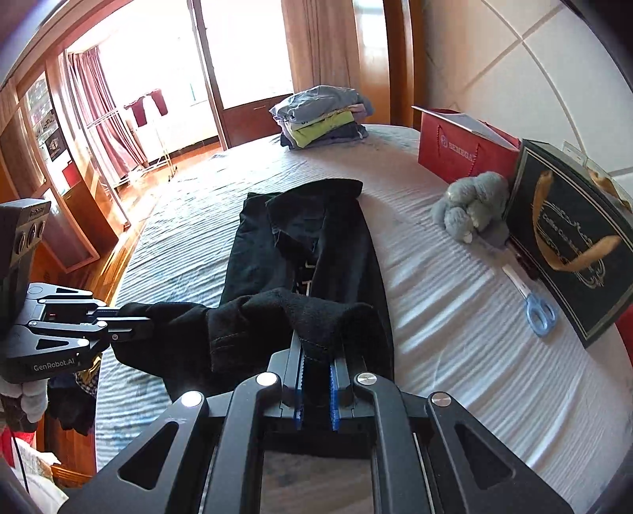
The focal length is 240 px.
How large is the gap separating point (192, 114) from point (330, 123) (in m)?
3.529

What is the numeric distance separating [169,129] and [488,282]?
13.682ft

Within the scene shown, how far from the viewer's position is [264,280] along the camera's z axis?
322mm

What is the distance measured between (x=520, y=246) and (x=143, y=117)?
3805 mm

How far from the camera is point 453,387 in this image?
20.0cm

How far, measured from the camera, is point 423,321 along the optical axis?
0.853ft

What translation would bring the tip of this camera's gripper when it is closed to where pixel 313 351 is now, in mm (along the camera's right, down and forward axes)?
(-1, -2, -32)

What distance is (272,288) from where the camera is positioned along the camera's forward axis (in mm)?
310

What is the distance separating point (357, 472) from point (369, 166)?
22.77 inches

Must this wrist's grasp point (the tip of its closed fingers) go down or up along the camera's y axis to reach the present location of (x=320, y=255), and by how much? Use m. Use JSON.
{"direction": "up", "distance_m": 0.053}

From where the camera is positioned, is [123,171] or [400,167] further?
[123,171]

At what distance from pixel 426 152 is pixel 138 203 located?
3.357 metres

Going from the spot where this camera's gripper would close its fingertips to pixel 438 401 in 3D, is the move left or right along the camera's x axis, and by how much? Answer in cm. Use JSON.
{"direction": "right", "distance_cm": 3.9}

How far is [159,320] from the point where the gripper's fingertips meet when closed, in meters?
0.123

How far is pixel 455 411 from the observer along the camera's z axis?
0.185ft

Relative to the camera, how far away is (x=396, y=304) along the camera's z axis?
11.04 inches

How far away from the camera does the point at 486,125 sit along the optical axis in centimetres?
37.1

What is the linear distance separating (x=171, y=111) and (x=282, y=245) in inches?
153.18

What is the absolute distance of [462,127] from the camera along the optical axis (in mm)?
317

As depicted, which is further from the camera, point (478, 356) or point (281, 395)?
point (478, 356)

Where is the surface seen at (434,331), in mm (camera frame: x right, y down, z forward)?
(137, 74, 248)

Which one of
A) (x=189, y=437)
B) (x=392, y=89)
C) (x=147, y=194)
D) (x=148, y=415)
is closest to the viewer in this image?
(x=189, y=437)

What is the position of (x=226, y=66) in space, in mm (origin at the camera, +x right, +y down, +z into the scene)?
(-667, -1531, 1290)

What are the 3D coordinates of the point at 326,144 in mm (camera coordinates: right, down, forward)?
(35, -370, 664)

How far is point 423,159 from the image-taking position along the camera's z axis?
50.5cm

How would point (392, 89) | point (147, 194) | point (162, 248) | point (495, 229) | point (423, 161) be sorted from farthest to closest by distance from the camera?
point (147, 194) → point (392, 89) → point (423, 161) → point (162, 248) → point (495, 229)

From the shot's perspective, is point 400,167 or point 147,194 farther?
point 147,194
